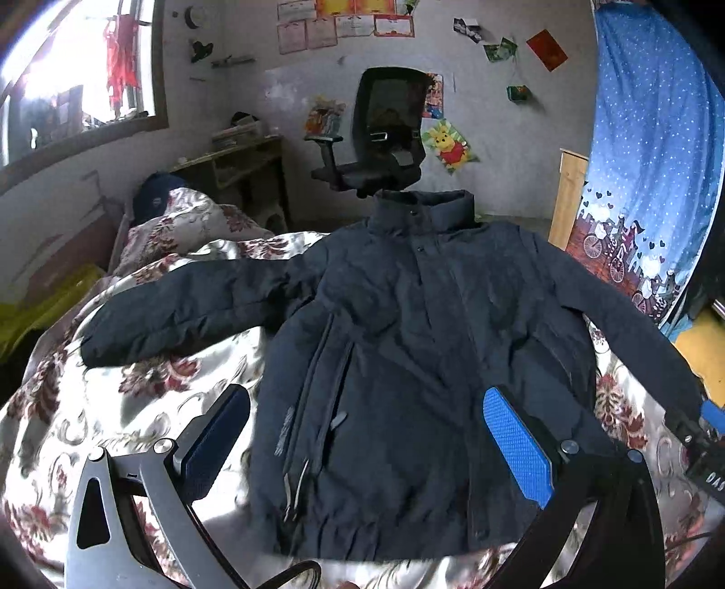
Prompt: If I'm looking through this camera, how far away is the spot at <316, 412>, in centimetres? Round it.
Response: It's roughly 27cm from the lens.

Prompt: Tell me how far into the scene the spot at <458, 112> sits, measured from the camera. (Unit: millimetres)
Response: The spot at <458, 112> sits about 1583mm away.

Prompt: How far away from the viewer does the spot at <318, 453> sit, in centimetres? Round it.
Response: About 23cm from the camera.

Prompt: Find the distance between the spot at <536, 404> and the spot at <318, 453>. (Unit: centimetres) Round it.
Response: Roughly 26cm.

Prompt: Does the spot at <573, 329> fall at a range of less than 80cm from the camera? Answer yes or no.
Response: Yes

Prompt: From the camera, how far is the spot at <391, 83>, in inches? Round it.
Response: That's 34in.

